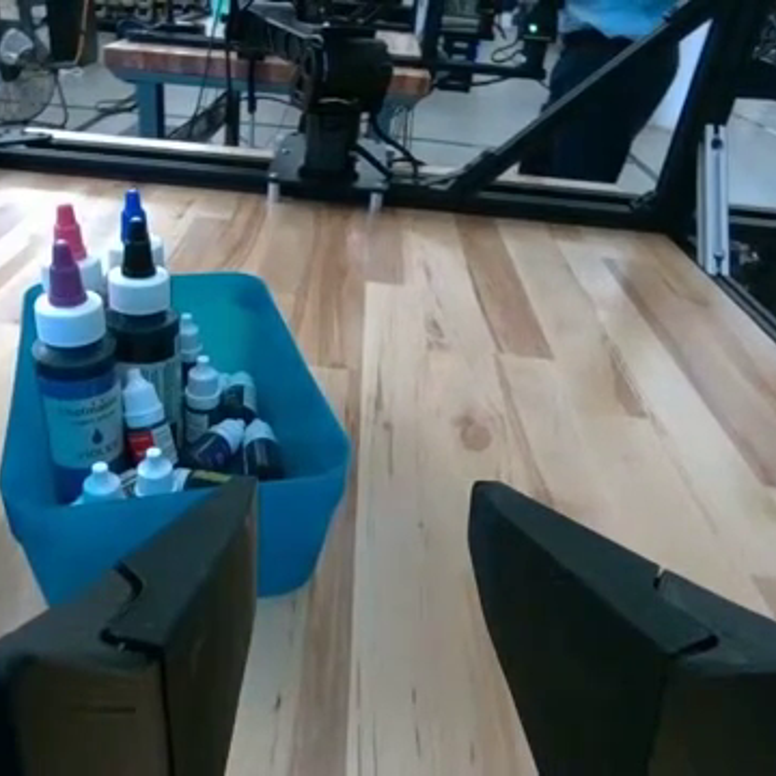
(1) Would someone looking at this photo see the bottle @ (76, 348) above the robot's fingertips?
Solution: yes
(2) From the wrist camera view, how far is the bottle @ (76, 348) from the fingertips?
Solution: approximately 198 millimetres
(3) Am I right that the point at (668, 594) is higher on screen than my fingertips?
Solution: no
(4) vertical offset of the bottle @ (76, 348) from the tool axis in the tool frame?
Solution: down: 21 millimetres
